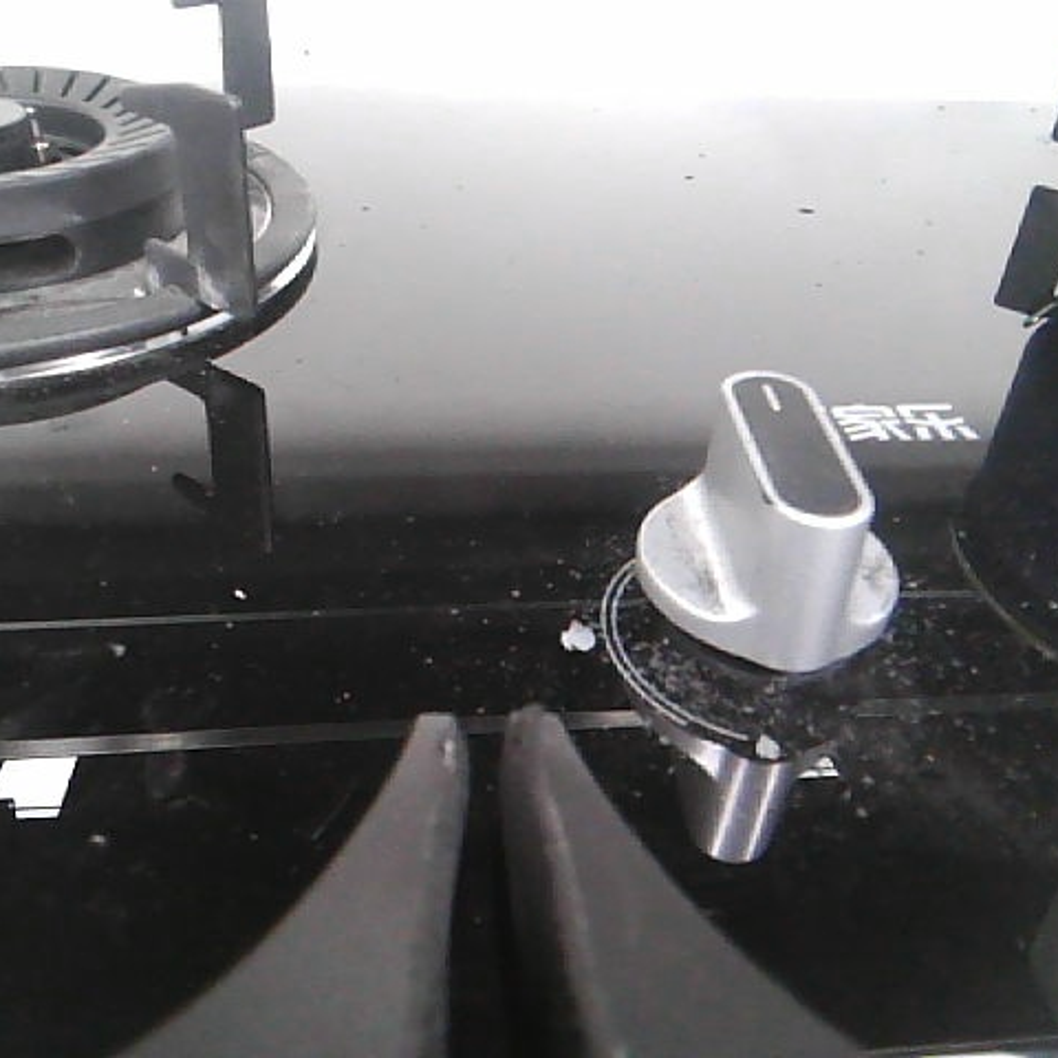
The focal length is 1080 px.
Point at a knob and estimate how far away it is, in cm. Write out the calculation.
Location: (772, 554)
Edges: (719, 651), (841, 441)
Apparent span = √((841 - 719)² + (651 - 441)²) = 243 px
Actual span ≈ 4.0 cm
Distance = focal length · actual span / apparent span = 1080 · 4.0 / 243 = 17.8 cm
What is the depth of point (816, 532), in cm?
16.1
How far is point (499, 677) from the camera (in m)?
0.183
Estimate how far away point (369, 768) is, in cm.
16.7
